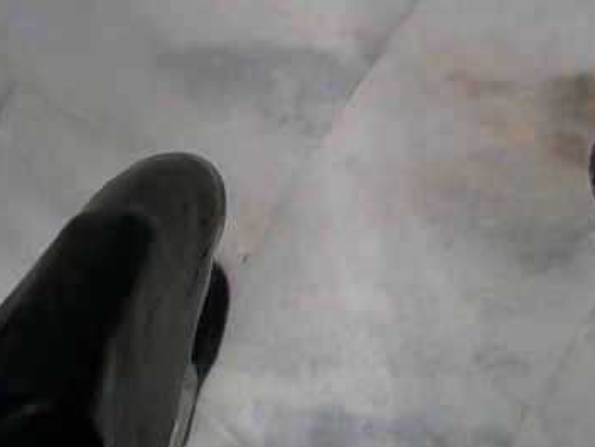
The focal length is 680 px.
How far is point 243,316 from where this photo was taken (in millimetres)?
650

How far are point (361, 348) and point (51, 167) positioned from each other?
0.335m

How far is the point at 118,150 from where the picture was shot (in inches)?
24.88

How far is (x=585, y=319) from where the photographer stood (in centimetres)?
66.1

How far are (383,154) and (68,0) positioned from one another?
1.064 feet

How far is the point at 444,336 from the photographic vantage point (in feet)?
2.163

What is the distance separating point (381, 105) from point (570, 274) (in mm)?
246

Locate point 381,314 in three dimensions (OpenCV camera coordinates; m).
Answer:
(0.081, 0.085, 0.655)

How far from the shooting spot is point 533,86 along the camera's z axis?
637 mm

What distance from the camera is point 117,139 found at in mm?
631

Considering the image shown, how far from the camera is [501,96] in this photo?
63.7 centimetres

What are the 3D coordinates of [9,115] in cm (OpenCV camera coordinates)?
(-26.5, -10.0, 62.5)

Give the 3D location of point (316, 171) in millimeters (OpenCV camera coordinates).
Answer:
(18, -50, 638)

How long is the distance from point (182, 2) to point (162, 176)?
1.870 ft

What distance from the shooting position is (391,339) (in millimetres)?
658

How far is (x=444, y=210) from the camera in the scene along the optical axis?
0.646 metres

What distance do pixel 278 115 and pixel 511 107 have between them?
22.3 cm

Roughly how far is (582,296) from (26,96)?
1.834 ft
